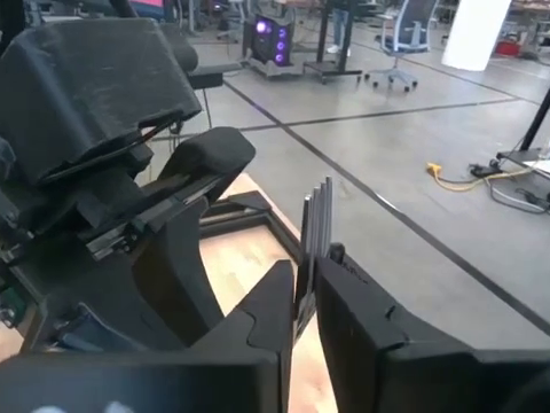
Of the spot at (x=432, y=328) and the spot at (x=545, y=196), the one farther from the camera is the spot at (x=545, y=196).
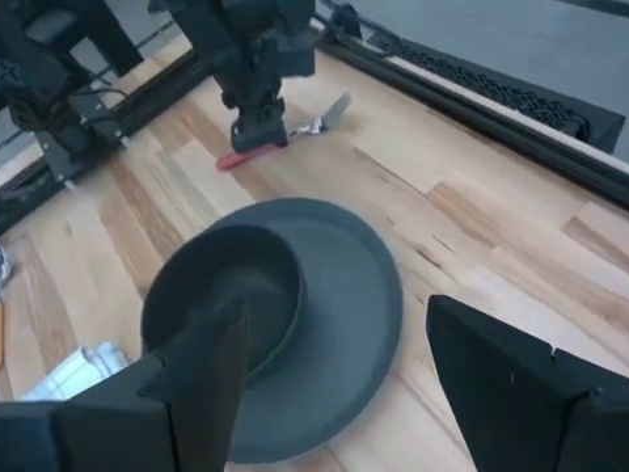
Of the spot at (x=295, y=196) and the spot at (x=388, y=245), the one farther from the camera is the spot at (x=295, y=196).
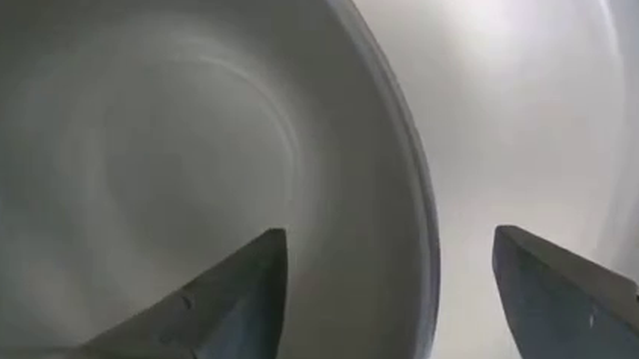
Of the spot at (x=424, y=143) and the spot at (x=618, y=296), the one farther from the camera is the spot at (x=424, y=143).
